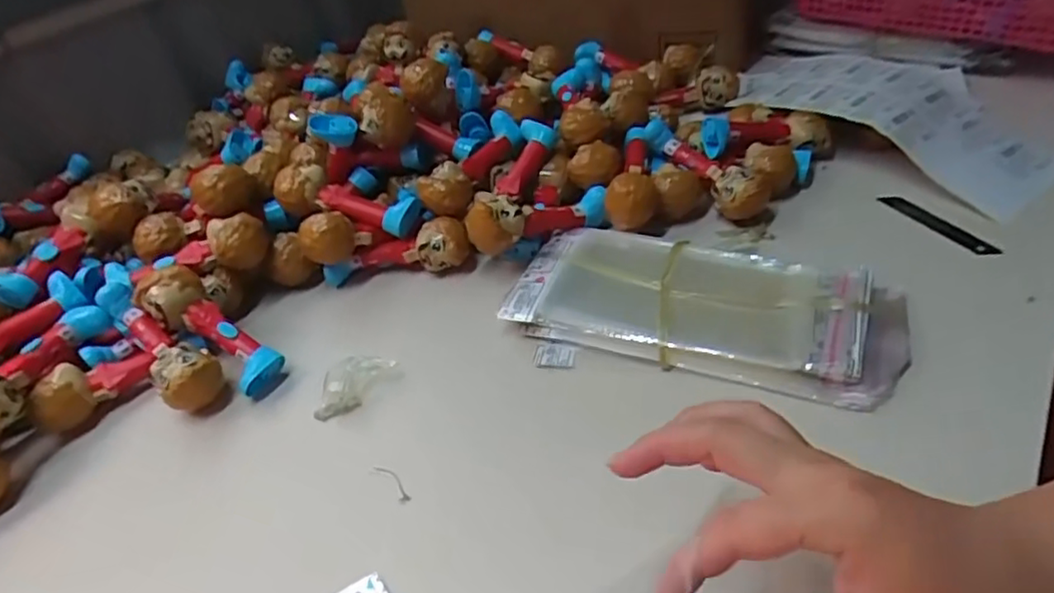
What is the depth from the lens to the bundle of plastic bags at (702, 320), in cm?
48.1
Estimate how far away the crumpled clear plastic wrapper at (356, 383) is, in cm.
47.3
